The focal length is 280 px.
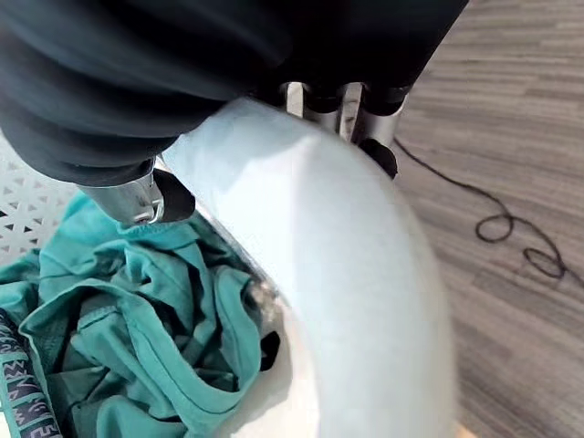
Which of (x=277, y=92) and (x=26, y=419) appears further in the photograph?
(x=26, y=419)

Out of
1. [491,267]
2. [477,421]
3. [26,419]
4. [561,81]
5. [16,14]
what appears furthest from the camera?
[561,81]

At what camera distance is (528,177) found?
692 millimetres

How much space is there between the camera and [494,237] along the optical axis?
63.9cm

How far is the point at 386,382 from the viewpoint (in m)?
0.043

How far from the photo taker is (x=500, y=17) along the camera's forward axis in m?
1.028

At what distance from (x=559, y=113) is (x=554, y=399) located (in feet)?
2.529

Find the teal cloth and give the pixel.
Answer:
[137,346]

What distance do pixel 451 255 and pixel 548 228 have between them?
0.663 ft

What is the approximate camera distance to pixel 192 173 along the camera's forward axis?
7.0 cm

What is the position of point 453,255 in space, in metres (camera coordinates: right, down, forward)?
(0.401, 0.063, 0.655)

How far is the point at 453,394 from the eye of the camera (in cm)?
4.4

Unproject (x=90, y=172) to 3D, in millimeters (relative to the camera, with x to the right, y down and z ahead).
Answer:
(-43, -12, 61)

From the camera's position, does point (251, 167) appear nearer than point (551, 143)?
Yes

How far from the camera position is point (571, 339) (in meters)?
0.465

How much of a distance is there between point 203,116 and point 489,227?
786 mm

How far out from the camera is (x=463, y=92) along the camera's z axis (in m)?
1.011

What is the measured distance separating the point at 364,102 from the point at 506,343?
608 millimetres
